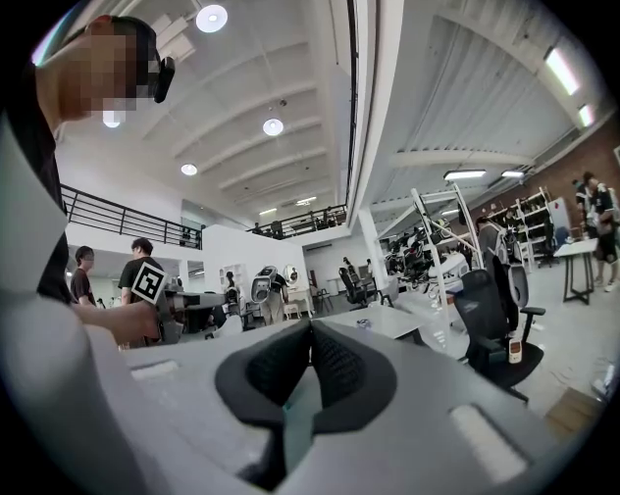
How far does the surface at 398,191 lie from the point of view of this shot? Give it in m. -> 3.36 m
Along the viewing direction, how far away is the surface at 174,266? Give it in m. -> 4.44 m
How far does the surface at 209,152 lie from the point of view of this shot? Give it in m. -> 4.81 m
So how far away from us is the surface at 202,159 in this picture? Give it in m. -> 4.98 m
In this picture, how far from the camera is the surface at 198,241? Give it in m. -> 6.13 m
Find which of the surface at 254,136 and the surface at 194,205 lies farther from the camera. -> the surface at 194,205
